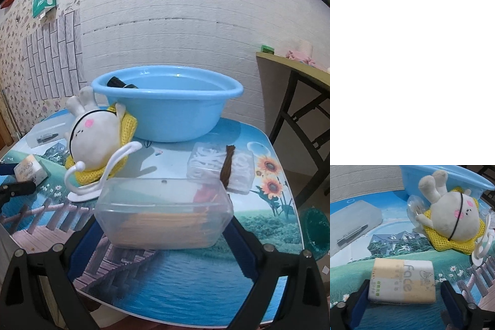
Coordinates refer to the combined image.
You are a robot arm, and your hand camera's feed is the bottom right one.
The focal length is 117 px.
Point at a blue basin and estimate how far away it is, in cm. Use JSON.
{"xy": [456, 176], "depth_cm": 13.6}
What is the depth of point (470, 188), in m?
0.154
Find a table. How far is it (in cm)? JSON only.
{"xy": [405, 329], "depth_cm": 9.6}
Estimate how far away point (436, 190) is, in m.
0.142
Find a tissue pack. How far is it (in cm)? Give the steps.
Position in the image: (402, 280)
Opposite edges: (370, 280), (435, 283)
Apparent size = √((435 - 370)² + (283 - 280)²) = 65 px
Physical size ≈ 6.2 cm
Distance from the camera = focal length × physical size / apparent size = 117 × 6.2 / 65 = 11.2 cm
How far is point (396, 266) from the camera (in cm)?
11.4
